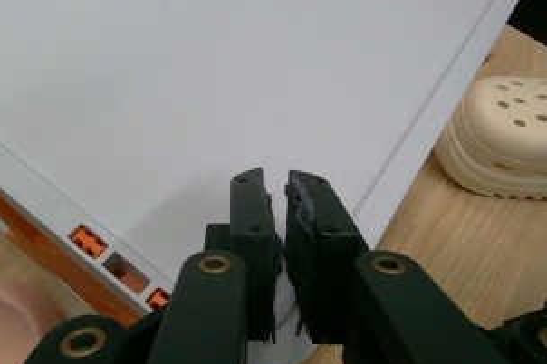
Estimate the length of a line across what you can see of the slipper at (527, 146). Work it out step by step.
True size ≈ 10.1 cm
Endpoints: (527, 78), (527, 198)
Apparent size = 198 − 78 = 120 px
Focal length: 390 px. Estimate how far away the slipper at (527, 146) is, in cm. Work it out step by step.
Depth = focal length × true size ÷ apparent size = 390 × 10.1 ÷ 120 = 32.8 cm
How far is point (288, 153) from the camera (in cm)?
11.2
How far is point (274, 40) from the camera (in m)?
0.15
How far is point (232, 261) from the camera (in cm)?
7.3
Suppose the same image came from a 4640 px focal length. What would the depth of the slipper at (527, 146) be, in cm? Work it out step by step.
Depth = focal length × true size ÷ apparent size = 4640 × 10.1 ÷ 120 = 390.5 cm
